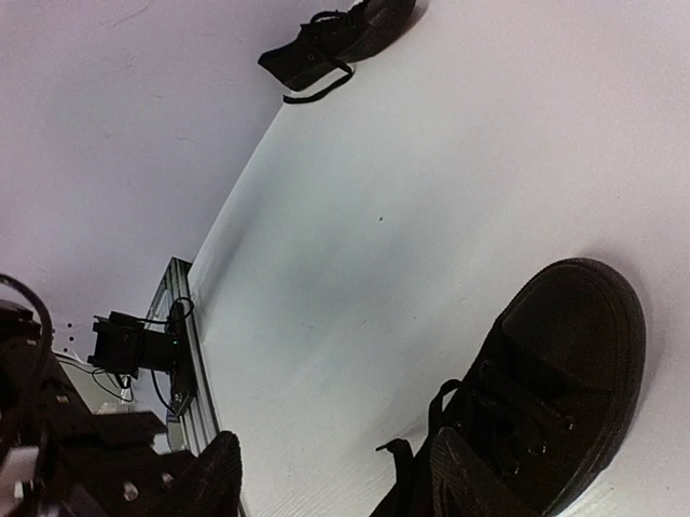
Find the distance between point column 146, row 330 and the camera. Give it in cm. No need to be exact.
approx. 51 centimetres
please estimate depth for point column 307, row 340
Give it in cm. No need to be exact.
approx. 34 centimetres
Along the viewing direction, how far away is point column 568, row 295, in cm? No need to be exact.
approx. 14 centimetres
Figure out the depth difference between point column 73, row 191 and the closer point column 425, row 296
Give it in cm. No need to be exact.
approx. 25 centimetres
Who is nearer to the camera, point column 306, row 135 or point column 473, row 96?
point column 473, row 96
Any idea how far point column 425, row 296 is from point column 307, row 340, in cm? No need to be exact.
approx. 13 centimetres
